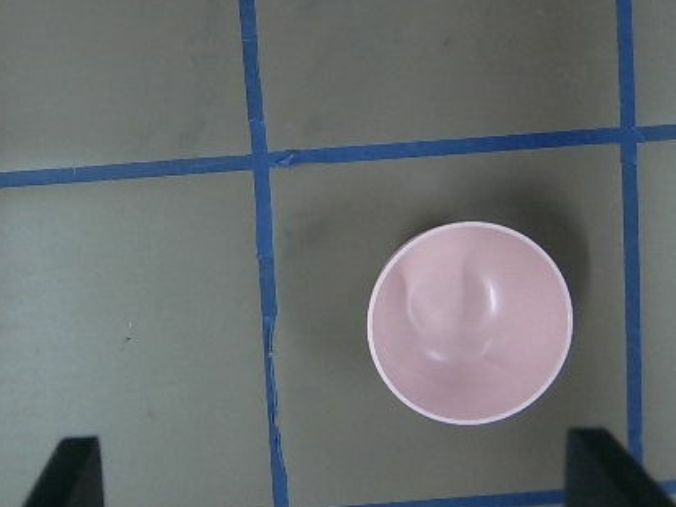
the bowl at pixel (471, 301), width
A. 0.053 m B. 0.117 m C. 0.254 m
B
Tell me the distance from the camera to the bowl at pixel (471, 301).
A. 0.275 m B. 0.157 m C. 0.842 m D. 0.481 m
D
